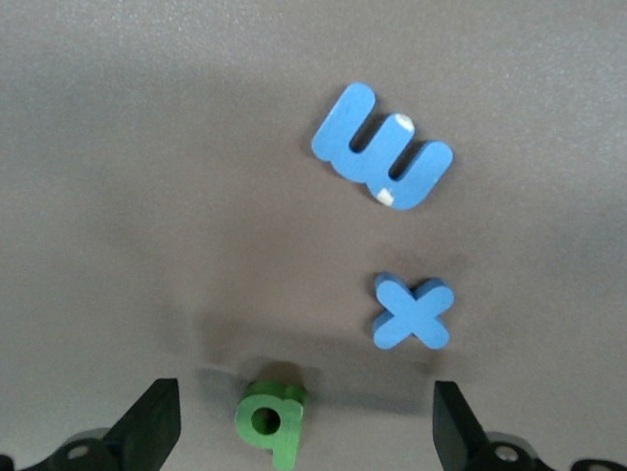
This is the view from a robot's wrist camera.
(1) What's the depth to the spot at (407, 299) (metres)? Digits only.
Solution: 0.132
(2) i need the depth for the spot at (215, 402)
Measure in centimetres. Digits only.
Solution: 16.0
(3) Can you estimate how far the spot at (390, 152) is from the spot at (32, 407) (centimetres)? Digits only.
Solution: 16.5
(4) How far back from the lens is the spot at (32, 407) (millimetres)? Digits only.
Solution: 169
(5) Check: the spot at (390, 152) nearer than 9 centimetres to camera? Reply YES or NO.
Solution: NO
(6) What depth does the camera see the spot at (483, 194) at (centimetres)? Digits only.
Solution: 13.0
